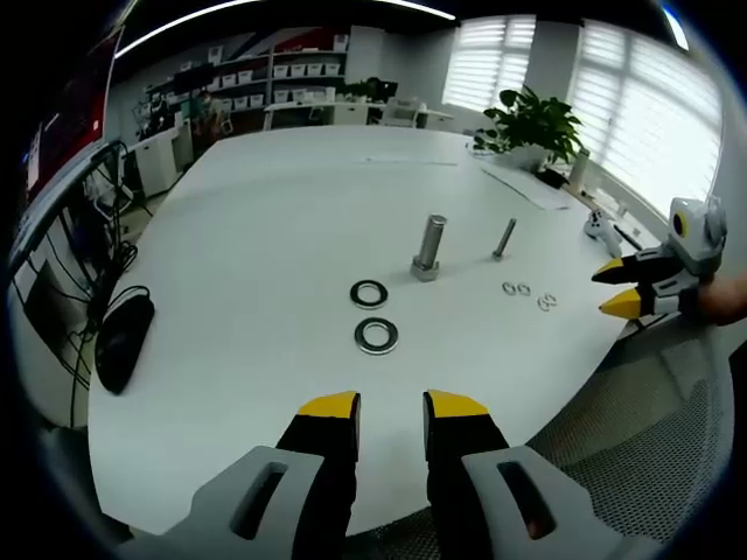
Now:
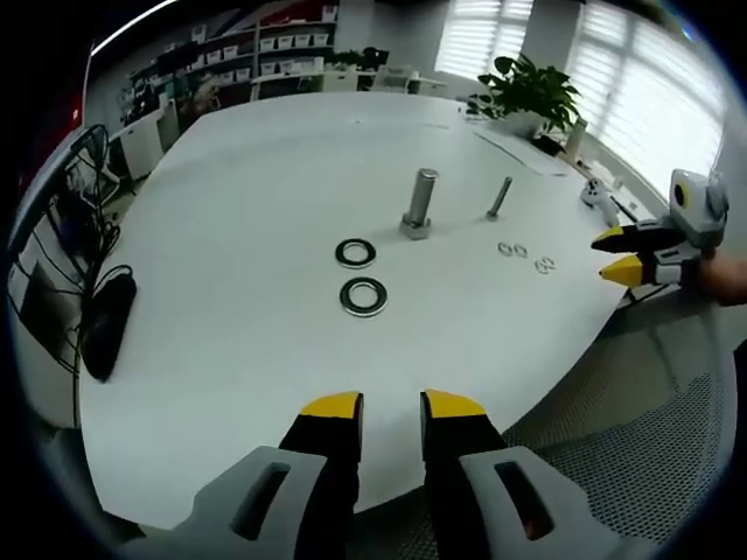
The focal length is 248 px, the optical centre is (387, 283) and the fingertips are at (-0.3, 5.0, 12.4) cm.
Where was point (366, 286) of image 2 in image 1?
[379, 326]
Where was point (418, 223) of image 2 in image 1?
[427, 266]
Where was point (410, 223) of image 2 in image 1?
[420, 266]
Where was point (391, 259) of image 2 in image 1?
[402, 300]
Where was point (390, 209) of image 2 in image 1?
[400, 250]
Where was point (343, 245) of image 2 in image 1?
[357, 286]
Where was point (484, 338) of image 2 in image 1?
[488, 374]
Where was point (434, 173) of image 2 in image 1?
[443, 219]
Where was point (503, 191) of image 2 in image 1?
[508, 232]
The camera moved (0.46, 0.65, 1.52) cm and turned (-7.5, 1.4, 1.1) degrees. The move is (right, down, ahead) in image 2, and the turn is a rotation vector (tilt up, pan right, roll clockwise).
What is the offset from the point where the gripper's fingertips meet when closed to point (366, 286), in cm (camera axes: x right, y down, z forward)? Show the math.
In image 1: (379, 326)
Lens distortion: small
Corrected for the turn = (379, 326) rotated by (7.5, -1.4, -1.1) degrees = (374, 293)
Parallax in x = 374 - 366 = 8 px, too small to triangulate
Estimated depth ≈ 19.8 cm
Right of the camera = (x - centre x) · depth / focal length = (366 - 387) · 19.8 / 248 = -1.7 cm
Down from the camera = (y - centre y) · depth / focal length = (286 - 283) · 19.8 / 248 = 0.2 cm
Offset = (right, down, depth) - fingertips = (-1.7, 0.2, 19.8) - (-0.3, 5.0, 12.4) = (-1.4, -4.8, 7.4) cm
Is that point where the fingertips would close? no
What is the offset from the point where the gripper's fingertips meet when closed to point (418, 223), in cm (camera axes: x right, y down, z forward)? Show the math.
In image 1: (427, 266)
Lens distortion: small
Corrected for the turn = (427, 266) rotated by (7.5, -1.4, -1.1) degrees = (421, 232)
Parallax in y = 232 - 223 = 9 px, too small to triangulate
Estimated depth ≈ 23.2 cm
Right of the camera ≈ 3.0 cm
Down from the camera ≈ -5.8 cm
Offset = (right, down, depth) - fingertips = (3.0, -5.8, 23.2) - (-0.3, 5.0, 12.4) = (3.3, -10.8, 10.8) cm
Is that point where the fingertips would close? no
